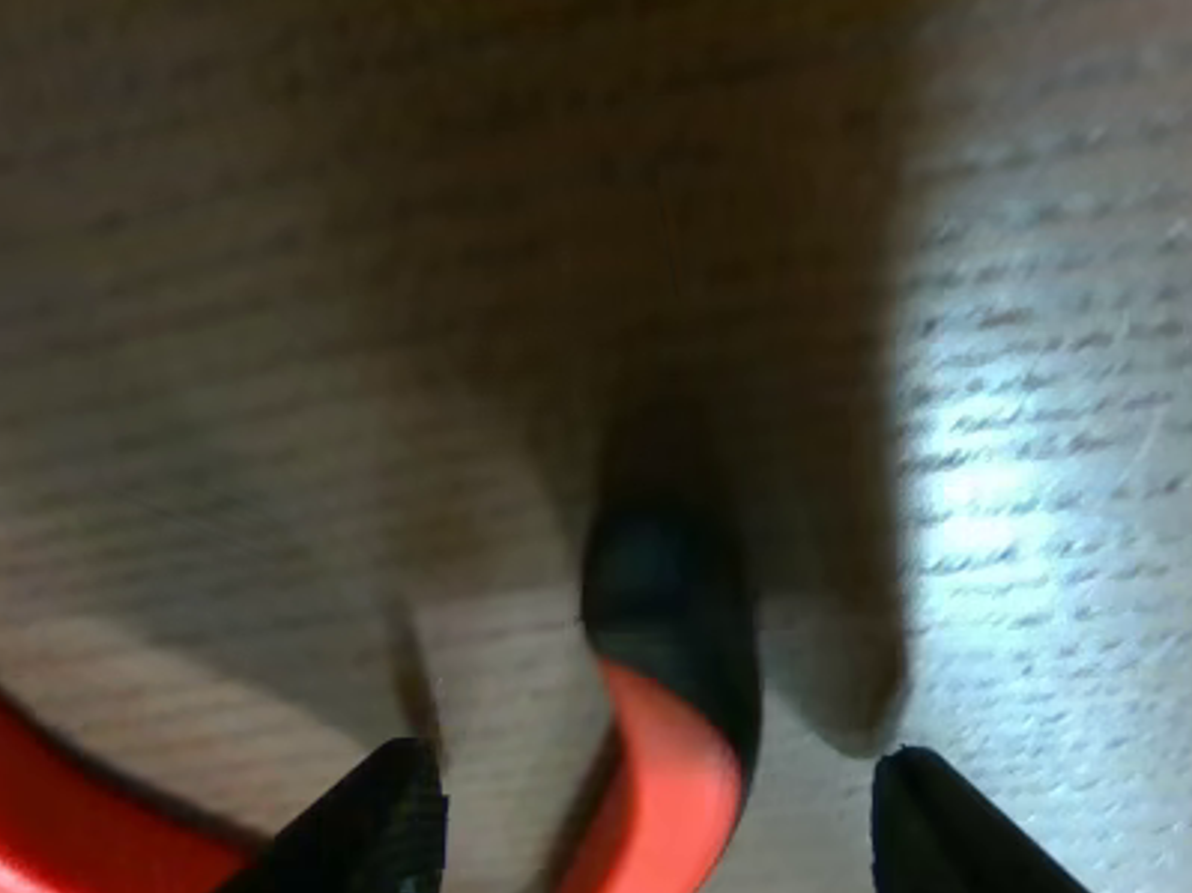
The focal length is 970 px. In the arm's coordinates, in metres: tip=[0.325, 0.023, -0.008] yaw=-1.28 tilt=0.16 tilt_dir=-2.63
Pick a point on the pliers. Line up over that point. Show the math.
Pliers: pixel (70, 855)
Where the gripper would land: (653, 794)
Offset right in the picture ≈ -0.055 m
Offset up in the picture ≈ -0.001 m
Picture right, in the arm's axes = (cos(yaw), sin(yaw)) = (cos(-1.28), sin(-1.28)) = (0.287, -0.958)
Picture up, in the arm's axes = (-sin(yaw), cos(yaw)) = (0.958, 0.287)
Move = offset right × picture right + offset up × picture up = -0.055 × (0.287, -0.958) + (-0.001) × (0.958, 0.287) = (-0.017, 0.052) m
Target = tip + move = (0.325, 0.023) + (-0.017, 0.052) = (0.308, 0.075) m
Distance to move = √((-0.017)² + 0.052²) = 0.055 m
Lined up already (within 0.02 m)? 0.055 ≥ 0.02, so no
